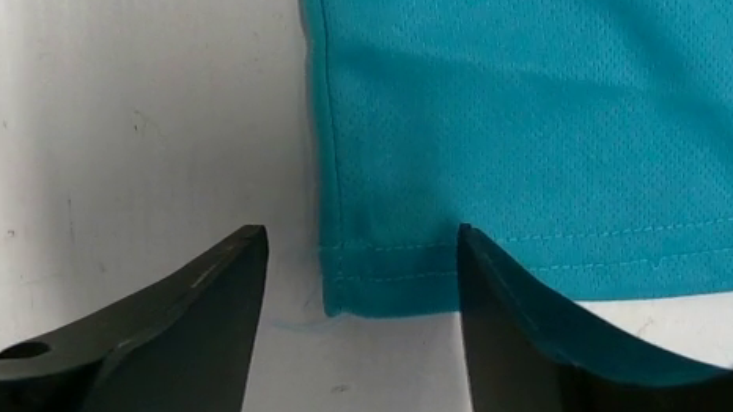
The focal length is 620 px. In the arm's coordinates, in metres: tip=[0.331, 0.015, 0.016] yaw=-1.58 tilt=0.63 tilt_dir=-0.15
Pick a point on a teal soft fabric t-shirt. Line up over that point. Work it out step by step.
Teal soft fabric t-shirt: pixel (596, 3)
Where the gripper would land: (358, 232)
Error right in the picture: about 0.054 m
Error up in the picture: about 0.056 m
Picture right, in the arm's axes = (cos(yaw), sin(yaw)) = (cos(-1.58), sin(-1.58)) = (-0.009, -1.000)
Picture up, in the arm's axes = (-sin(yaw), cos(yaw)) = (1.000, -0.009)
Move = error right * picture right + error up * picture up = 0.054 * (-0.009, -1.000) + 0.056 * (1.000, -0.009) = (0.056, -0.055) m
Target = tip + move = (0.331, 0.015) + (0.056, -0.055) = (0.387, -0.040) m
Distance to move = sqrt(0.056^2 + (-0.055)^2) = 0.078 m
Lined up before moving (within 0.02 m)? 0.078 >= 0.02, so no
